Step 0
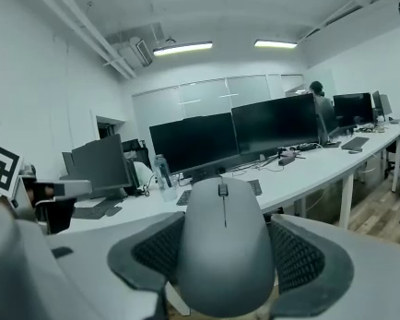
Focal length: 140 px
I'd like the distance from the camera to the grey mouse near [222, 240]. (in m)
That's 0.08 m.
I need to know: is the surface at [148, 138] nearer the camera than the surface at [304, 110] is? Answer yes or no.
No.
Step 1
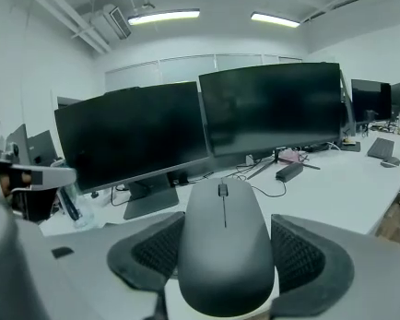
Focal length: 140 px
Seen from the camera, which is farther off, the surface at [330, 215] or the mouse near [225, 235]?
The surface at [330, 215] is the more distant one.
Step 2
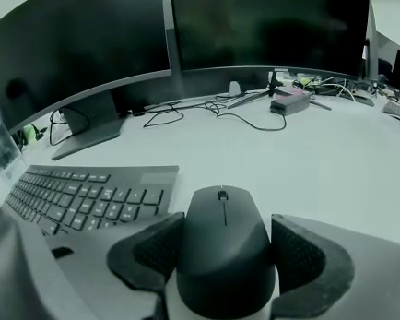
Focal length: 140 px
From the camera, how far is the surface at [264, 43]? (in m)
It's roughly 0.29 m from the lens.
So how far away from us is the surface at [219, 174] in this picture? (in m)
Its depth is about 0.18 m.
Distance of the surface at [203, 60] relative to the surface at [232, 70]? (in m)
Just about 0.09 m.
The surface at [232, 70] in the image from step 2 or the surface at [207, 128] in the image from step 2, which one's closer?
The surface at [207, 128] in the image from step 2 is closest.
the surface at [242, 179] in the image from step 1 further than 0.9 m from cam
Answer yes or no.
No.
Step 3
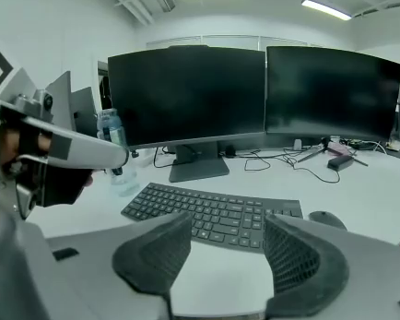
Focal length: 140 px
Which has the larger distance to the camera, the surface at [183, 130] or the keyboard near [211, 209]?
That would be the surface at [183, 130].
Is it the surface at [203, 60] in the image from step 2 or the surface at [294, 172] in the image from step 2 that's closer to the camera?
The nearer one is the surface at [294, 172] in the image from step 2.
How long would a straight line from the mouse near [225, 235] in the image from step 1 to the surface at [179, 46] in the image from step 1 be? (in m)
About 3.37 m apart.
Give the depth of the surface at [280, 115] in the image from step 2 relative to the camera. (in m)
About 0.30 m.
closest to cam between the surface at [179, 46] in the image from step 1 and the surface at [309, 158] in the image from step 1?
It looks like the surface at [309, 158] in the image from step 1 is nearer.
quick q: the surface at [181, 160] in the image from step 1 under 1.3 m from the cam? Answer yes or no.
Yes.
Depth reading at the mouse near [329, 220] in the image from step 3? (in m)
About 0.20 m.
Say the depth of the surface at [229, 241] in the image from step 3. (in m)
It's 0.23 m away.
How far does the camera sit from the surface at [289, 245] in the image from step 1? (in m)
Around 0.06 m.
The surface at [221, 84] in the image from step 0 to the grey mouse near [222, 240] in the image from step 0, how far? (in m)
approx 3.63 m
